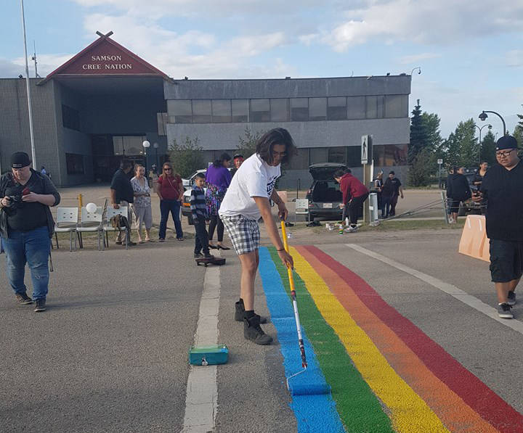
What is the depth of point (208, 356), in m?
3.834
